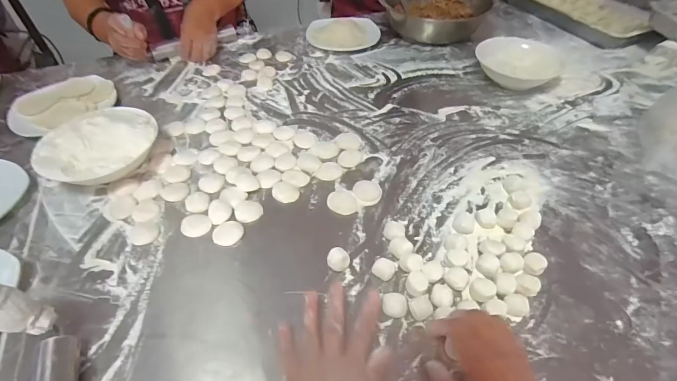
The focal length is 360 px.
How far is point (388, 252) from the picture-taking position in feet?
1.571

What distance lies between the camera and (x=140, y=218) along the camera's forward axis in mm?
513

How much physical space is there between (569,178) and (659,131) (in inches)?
7.50

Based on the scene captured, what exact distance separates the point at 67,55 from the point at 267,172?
46.49 inches

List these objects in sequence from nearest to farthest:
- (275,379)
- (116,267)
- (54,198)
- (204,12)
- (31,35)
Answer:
(275,379) < (116,267) < (54,198) < (204,12) < (31,35)

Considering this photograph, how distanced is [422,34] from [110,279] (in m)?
0.792

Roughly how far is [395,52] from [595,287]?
2.077ft

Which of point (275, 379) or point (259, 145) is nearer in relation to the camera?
point (275, 379)

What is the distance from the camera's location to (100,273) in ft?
1.501

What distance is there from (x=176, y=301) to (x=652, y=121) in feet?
2.599

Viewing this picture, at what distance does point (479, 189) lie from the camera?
0.553 metres

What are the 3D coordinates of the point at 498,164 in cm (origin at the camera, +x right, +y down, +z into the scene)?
(26.1, -4.2, 58.9)

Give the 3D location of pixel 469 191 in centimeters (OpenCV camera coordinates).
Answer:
(20.0, 0.2, 55.1)

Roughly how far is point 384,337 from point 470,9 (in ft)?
2.620

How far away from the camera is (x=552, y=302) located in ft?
1.410

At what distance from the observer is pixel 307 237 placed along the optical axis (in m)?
0.500

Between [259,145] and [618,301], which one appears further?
[259,145]

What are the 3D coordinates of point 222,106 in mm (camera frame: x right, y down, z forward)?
(-224, -162, 699)

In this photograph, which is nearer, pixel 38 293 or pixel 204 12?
pixel 38 293

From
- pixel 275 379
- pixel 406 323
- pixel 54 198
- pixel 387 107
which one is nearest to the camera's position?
pixel 275 379

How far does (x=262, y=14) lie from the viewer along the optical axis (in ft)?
4.122

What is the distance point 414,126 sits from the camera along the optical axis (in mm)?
663

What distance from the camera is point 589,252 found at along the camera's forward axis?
476 millimetres
